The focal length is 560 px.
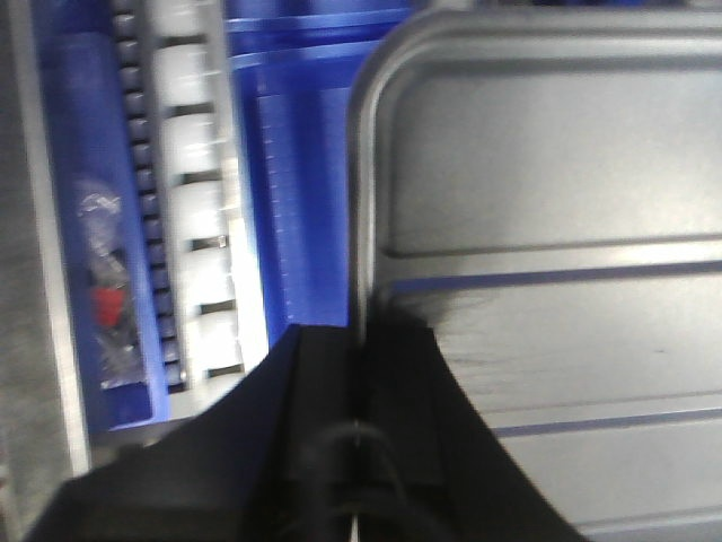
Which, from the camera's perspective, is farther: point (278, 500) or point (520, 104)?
point (520, 104)

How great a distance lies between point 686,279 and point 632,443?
0.04 metres

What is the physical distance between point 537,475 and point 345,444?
74mm

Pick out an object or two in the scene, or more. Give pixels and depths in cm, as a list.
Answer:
- tray [564,192]: 11.1 cm

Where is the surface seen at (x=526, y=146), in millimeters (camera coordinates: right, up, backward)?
(34, 19, -108)

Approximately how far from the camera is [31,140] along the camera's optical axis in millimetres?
244

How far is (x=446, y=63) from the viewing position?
0.10 m

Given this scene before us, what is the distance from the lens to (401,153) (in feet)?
0.34

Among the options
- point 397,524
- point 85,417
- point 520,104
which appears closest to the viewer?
point 397,524

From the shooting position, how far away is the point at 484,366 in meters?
0.13

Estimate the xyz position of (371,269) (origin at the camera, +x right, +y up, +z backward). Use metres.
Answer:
(0.005, -0.005, -0.111)

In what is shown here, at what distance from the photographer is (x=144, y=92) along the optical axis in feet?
0.92

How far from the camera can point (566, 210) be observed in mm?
113

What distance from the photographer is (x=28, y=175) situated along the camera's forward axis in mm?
241

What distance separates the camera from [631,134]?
0.361 feet

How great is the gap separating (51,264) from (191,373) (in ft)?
0.27

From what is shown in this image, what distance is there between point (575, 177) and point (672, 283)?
36 mm

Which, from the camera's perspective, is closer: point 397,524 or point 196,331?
point 397,524
